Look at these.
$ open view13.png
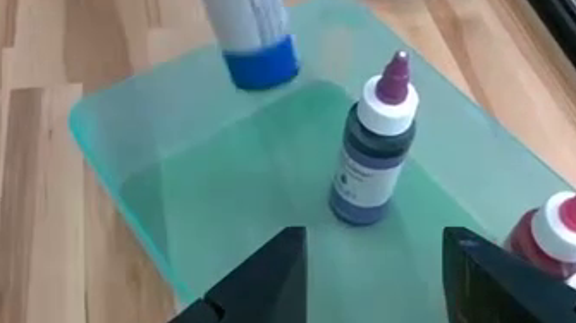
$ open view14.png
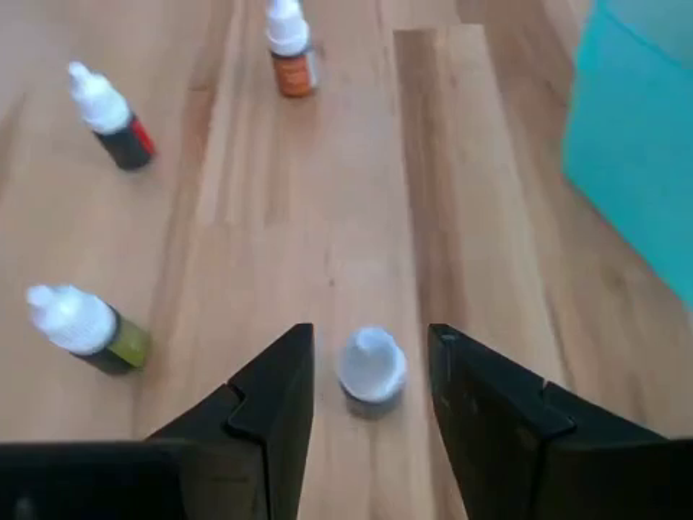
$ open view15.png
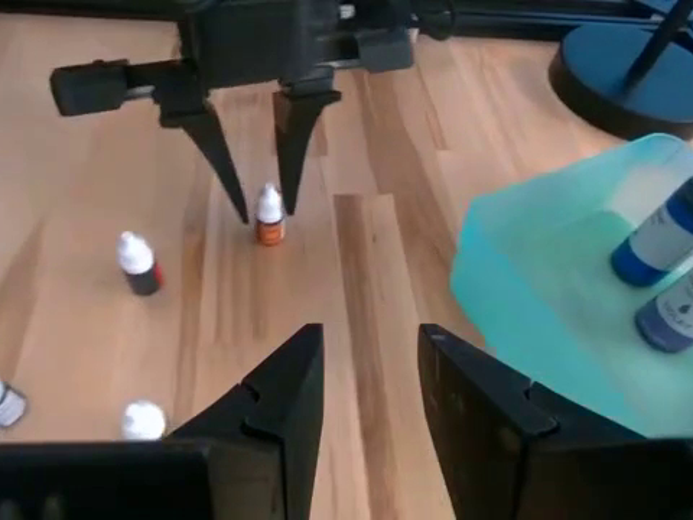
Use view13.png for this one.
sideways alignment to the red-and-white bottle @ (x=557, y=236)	Right: 8.3 centimetres
